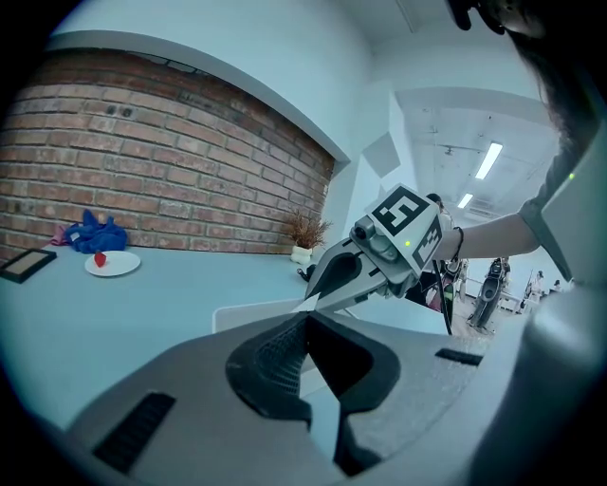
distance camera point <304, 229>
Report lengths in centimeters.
roughly 65.4 cm
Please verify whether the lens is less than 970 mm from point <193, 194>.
yes
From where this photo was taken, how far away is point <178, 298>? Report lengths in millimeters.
roughly 222 mm
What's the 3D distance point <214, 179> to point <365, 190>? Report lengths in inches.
roughly 35.1 in
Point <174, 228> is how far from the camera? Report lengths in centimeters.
roughly 41.3 cm
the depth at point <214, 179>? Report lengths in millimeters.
roughly 473 mm
